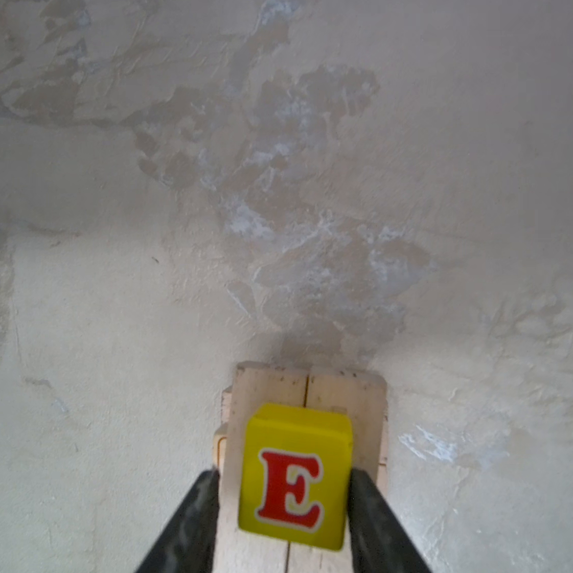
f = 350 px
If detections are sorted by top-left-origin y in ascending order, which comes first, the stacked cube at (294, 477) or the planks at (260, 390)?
the planks
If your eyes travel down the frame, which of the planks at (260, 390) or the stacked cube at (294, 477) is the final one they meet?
the stacked cube
